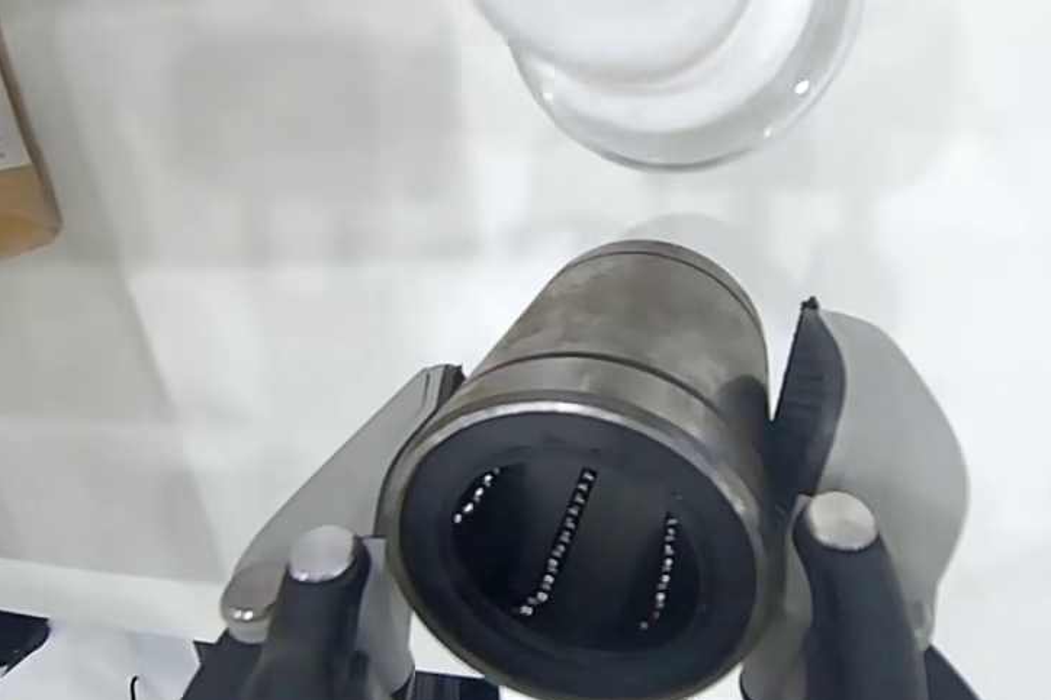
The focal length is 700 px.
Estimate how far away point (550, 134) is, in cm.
17.3
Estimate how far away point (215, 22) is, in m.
0.176
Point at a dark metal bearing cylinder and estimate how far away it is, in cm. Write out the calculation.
Position in the image: (579, 514)
Edge pixels: (480, 366), (765, 616)
Span in the image = √((765 - 480)² + (616 - 366)²) = 379 px
Real span ≈ 5.0 cm
Depth = focal length × real span / span in the image = 700 × 5.0 / 379 = 9.2 cm
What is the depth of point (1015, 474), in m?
0.188
